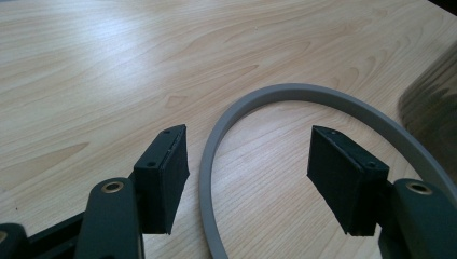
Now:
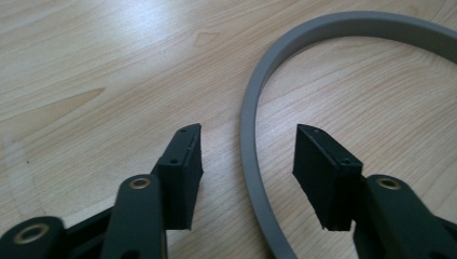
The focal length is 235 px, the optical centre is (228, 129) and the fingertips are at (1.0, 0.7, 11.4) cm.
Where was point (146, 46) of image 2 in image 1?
[125, 107]
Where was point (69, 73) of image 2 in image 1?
[57, 130]
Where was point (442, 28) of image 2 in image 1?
[352, 98]
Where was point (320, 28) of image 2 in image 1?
[268, 95]
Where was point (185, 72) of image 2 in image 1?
[158, 130]
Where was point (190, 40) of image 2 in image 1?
[162, 102]
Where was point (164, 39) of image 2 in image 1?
[141, 101]
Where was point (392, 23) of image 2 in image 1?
[318, 92]
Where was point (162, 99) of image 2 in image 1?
[137, 152]
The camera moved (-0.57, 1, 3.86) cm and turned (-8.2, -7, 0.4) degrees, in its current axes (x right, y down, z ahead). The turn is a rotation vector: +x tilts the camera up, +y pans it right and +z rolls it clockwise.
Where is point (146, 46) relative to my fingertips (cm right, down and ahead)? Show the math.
In image 1: (125, 107)
Lens distortion: small
Without the rotation = (125, 107) rotated by (8.2, 7, -0.4) degrees = (155, 75)
Shift in y = 75 − 46 = 29 px
Pixels from centre = 75 − 129 = -54 px
Depth = (focal length × move down − pixels from centre × move ahead) ÷ shift = (235 × 1 − (-54) × 3.86) ÷ 29 = (235 − (-208.44)) ÷ 29 = 443.44 ÷ 29 = 15.3 cm
Right of the camera = (x − centre x) × depth ÷ focal length = (146 − 228) × 15.3 ÷ 235 = -5.3 cm
Down from the camera = (y − centre y) × depth ÷ focal length = (46 − 129) × 15.3 ÷ 235 = -5.4 cm
Offset = (right, down, depth) − fingertips = (-5.3, -5.4, 15.3) − (1.0, 0.7, 11.4) = (-6.3, -6.1, 3.9) cm
Between the fingers? no
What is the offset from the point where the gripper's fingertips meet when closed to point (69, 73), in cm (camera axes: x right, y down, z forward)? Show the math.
In image 1: (57, 130)
Lens distortion: small
Without the rotation = (57, 130) rotated by (8.2, 7, -0.4) degrees = (96, 98)
Shift in x = 96 − 69 = 27 px
Pixels from centre = 96 − 228 = -132 px
Depth = (focal length × move right − pixels from centre × move ahead) ÷ shift = (235 × (-0.57) − (-132) × 3.86) ÷ 27 = (-133.95 − (-509.52)) ÷ 27 = 375.57 ÷ 27 = 13.9 cm
Right of the camera = (x − centre x) × depth ÷ focal length = (69 − 228) × 13.9 ÷ 235 = -9.4 cm
Down from the camera = (y − centre y) × depth ÷ focal length = (73 − 129) × 13.9 ÷ 235 = -3.3 cm
Offset = (right, down, depth) − fingertips = (-9.4, -3.3, 13.9) − (1.0, 0.7, 11.4) = (-10.4, -4.0, 2.5) cm
Between the fingers? no
